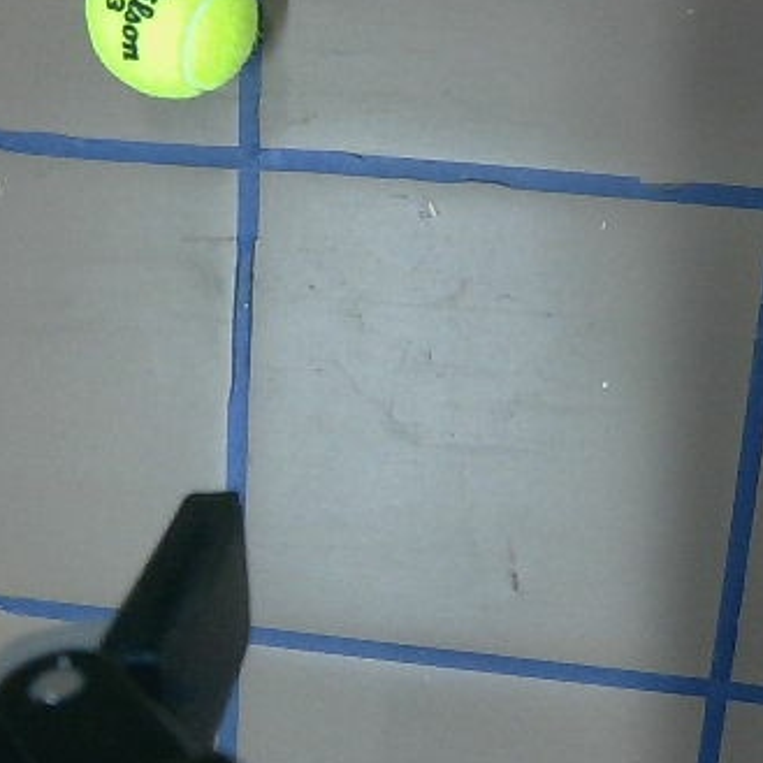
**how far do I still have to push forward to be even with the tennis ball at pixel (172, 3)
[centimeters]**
roughly 27.2 centimeters

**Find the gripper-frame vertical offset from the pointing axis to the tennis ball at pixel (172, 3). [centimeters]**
7.6 centimeters up

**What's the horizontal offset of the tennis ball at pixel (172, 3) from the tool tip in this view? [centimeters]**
13.9 centimeters left

